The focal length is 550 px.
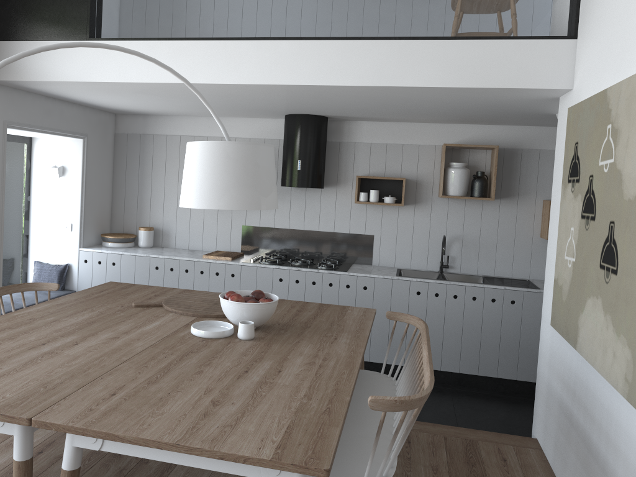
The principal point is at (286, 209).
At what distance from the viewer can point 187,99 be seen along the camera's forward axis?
448 centimetres

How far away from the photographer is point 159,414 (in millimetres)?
1780

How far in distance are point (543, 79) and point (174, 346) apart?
255 cm

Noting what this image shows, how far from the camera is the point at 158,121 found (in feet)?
19.1

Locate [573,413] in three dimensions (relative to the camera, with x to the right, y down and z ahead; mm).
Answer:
(1455, 1033, 2775)

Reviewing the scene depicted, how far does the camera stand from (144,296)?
3.47 metres

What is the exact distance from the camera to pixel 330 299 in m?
4.90

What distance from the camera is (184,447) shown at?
1.59 meters

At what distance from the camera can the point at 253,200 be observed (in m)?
2.34

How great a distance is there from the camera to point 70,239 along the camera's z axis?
215 inches

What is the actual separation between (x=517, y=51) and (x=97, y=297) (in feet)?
9.58

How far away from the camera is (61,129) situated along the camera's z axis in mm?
5044

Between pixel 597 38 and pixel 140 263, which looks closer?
pixel 597 38

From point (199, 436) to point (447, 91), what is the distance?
2663mm

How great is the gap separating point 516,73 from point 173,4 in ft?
7.53

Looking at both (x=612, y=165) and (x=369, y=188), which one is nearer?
(x=612, y=165)

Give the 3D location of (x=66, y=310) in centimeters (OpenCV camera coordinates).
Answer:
(-121, 56, 302)

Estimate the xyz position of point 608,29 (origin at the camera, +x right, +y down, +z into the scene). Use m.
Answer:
(1.55, -0.87, 2.64)

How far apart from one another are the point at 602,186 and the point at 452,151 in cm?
280

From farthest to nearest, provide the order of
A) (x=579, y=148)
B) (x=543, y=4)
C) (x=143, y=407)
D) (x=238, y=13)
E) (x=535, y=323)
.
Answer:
(x=535, y=323) → (x=238, y=13) → (x=543, y=4) → (x=579, y=148) → (x=143, y=407)

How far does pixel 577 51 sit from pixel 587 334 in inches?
64.7

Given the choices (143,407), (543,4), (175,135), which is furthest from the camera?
(175,135)
